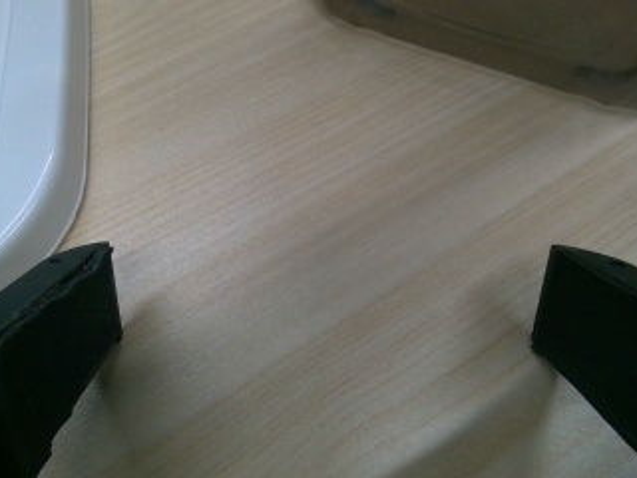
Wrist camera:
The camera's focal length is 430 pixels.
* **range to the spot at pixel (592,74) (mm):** 139
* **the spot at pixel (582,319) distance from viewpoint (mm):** 77
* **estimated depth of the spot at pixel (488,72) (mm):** 138
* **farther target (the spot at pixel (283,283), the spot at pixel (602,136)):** spot at pixel (602,136)
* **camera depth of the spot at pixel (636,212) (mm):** 119
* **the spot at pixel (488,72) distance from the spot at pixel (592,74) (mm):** 32
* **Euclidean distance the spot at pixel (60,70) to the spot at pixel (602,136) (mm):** 154
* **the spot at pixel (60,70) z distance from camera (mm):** 114
